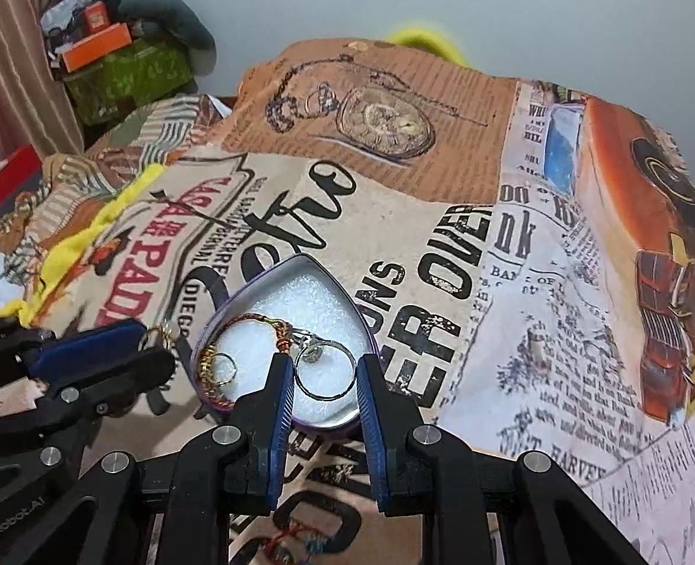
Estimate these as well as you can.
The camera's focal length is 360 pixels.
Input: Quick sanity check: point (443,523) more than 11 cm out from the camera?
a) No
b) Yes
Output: a) No
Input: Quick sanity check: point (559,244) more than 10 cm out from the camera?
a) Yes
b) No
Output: a) Yes
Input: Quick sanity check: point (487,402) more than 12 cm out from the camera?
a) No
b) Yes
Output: b) Yes
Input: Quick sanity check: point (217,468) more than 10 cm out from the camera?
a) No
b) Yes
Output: a) No
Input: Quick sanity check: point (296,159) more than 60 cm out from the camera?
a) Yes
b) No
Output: b) No
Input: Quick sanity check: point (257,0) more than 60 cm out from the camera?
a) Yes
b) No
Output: a) Yes
